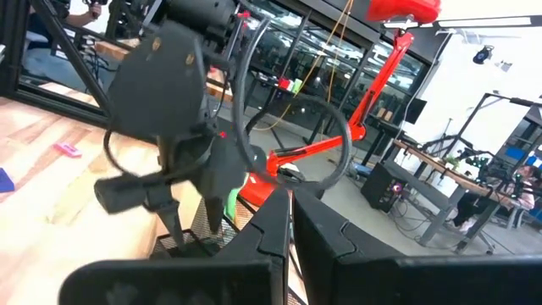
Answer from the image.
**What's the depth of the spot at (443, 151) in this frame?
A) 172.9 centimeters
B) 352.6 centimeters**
B) 352.6 centimeters

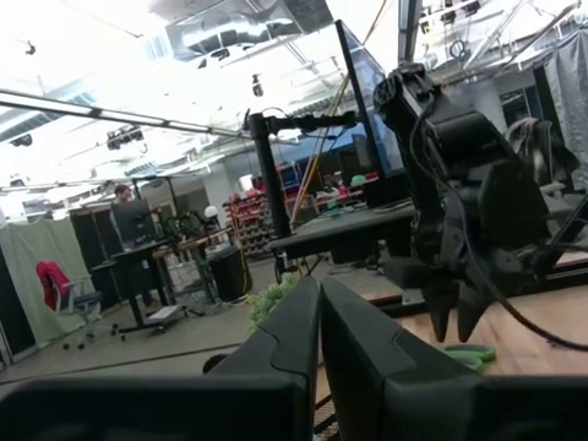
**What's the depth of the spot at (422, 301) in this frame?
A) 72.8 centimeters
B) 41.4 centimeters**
A) 72.8 centimeters

